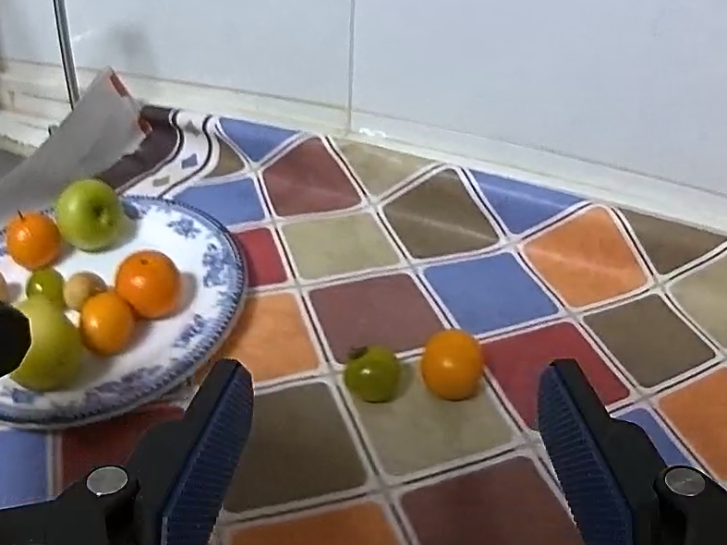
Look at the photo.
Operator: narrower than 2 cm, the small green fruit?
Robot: nope
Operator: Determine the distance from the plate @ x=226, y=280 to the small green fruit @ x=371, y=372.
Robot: about 11.7 cm
